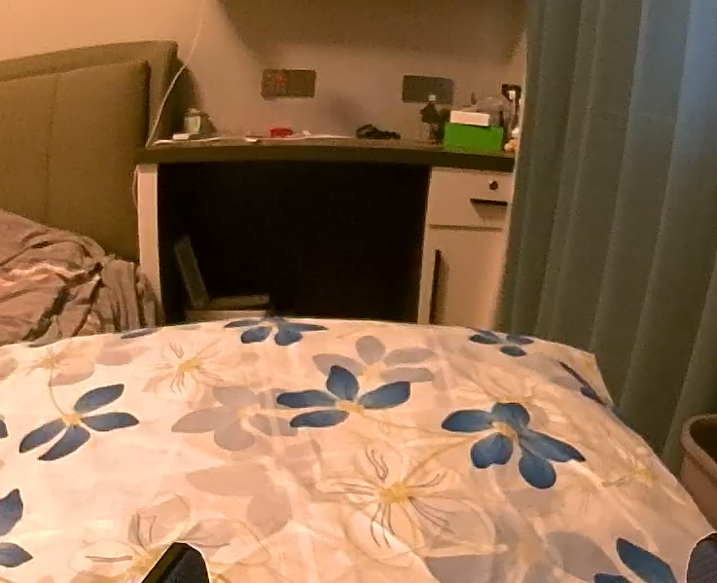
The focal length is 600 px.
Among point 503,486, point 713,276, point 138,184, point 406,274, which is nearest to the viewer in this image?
point 503,486

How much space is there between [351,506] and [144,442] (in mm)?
162

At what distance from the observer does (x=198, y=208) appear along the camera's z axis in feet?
5.596

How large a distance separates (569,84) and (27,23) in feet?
5.642

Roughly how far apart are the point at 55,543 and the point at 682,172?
89.6 centimetres

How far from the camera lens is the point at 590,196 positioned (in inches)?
42.09

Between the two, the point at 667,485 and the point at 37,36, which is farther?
the point at 37,36

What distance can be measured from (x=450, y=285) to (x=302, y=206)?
0.504m

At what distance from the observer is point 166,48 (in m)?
1.693

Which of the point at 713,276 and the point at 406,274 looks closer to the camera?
the point at 713,276

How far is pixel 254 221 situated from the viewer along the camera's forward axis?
68.67 inches

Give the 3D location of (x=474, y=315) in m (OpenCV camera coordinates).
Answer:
(0.306, 0.063, 1.556)

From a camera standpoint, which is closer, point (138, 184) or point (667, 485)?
point (667, 485)

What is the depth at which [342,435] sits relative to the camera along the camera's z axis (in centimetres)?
39.3

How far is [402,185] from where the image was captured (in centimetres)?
163.0

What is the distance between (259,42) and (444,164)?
84.1 cm

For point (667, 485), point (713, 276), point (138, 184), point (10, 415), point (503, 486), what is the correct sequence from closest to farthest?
point (503, 486), point (667, 485), point (10, 415), point (713, 276), point (138, 184)

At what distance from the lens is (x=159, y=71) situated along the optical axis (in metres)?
1.671

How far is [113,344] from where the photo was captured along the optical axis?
0.545 m

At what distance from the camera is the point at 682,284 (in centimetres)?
80.8

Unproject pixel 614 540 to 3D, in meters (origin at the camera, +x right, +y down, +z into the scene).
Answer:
(0.146, 0.141, 0.296)

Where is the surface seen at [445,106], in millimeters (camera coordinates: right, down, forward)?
(278, -641, 1960)

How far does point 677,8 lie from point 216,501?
0.952m
